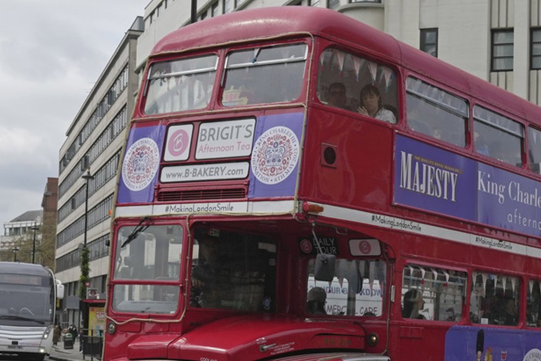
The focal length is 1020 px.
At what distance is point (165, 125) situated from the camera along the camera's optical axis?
31.5ft

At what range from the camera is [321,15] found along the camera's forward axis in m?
9.10

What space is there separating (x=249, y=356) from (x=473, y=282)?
336 centimetres

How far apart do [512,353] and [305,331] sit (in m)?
3.70

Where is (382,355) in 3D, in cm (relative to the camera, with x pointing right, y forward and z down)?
(104, 932, 162)

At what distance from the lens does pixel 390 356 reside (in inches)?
371

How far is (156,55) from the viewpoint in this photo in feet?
33.1

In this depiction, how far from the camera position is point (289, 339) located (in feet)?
28.3

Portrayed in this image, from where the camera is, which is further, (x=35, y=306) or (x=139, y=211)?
(x=35, y=306)

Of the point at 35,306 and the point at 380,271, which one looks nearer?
the point at 380,271

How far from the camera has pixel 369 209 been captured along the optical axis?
9143mm

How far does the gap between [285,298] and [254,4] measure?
122ft

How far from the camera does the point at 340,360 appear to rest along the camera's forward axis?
28.3 feet

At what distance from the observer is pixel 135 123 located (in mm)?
9872

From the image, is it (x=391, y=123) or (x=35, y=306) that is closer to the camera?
(x=391, y=123)

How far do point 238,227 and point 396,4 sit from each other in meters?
25.9

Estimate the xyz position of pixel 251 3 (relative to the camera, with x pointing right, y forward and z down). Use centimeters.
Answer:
(-84, 4605, -790)

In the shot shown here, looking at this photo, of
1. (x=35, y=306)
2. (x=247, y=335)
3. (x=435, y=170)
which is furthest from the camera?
(x=35, y=306)

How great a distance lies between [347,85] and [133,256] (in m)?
2.52

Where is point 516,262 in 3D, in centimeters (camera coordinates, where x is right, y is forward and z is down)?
(281, 1144, 94)

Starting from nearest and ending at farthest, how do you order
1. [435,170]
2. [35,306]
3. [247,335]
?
[247,335] → [435,170] → [35,306]

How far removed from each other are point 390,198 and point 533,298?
342cm

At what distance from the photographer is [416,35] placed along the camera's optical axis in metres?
33.6
